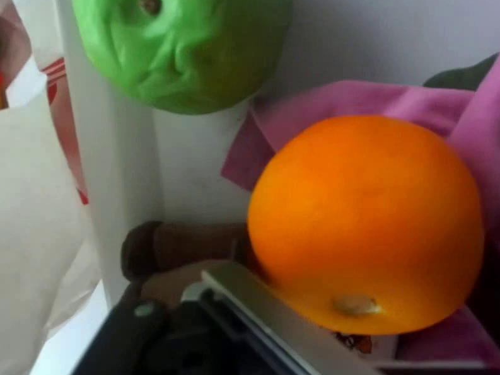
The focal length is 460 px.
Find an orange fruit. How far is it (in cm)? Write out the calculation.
Pixel: (367, 212)
Edge pixels: (246, 225), (483, 225)
Size in the image = 483 − 246 = 237 px
True size ≈ 6.8 cm
Depth = focal length × true size / size in the image = 460 × 6.8 / 237 = 13.2 cm
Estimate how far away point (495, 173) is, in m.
0.158
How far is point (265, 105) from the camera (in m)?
0.209
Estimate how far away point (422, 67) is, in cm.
19.1
